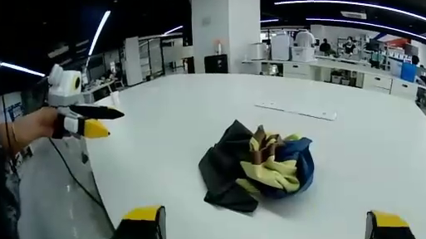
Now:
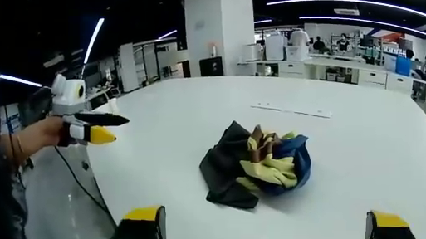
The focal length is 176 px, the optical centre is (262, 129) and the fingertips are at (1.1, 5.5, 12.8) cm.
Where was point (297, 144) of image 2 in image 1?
[301, 147]
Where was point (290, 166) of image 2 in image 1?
[292, 169]
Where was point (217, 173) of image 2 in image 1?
[216, 173]
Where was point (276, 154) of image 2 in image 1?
[279, 157]
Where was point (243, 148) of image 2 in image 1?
[245, 148]
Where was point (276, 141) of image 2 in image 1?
[279, 143]
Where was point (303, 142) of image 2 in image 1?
[307, 145]
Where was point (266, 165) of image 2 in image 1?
[267, 168]
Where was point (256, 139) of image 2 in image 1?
[258, 139]
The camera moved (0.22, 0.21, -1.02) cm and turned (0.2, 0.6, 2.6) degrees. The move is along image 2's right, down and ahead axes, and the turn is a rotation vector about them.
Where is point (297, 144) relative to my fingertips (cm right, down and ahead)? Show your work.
In image 1: (301, 147)
Lens distortion: small
With the camera's turn undone = (301, 147) rotated by (-0.2, -0.6, -2.6) degrees = (300, 146)
Parallax in x = 300 - 297 = 3 px, too small to triangulate
Depth ~ 31.3 cm
Right of the camera ~ 6.4 cm
Down from the camera ~ 2.7 cm
From the fingertips = (right, down, depth) - fingertips = (6.4, 2.7, 31.3) - (1.1, 5.5, 12.8) = (5.3, -2.8, 18.5) cm
Between the fingers? no
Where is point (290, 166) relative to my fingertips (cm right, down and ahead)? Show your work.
In image 1: (292, 169)
Lens distortion: small
With the camera's turn undone = (292, 169) rotated by (-0.2, -0.6, -2.6) degrees = (292, 168)
Parallax in x = 292 - 290 = 2 px, too small to triangulate
Depth ~ 27.9 cm
Right of the camera = (x - centre x) * depth / focal length = (290 - 262) * 27.9 / 176 = 4.4 cm
Down from the camera = (y - centre y) * depth / focal length = (166 - 129) * 27.9 / 176 = 5.9 cm
From the fingertips = (right, down, depth) - fingertips = (4.4, 5.9, 27.9) - (1.1, 5.5, 12.8) = (3.3, 0.4, 15.1) cm
Between the fingers? no
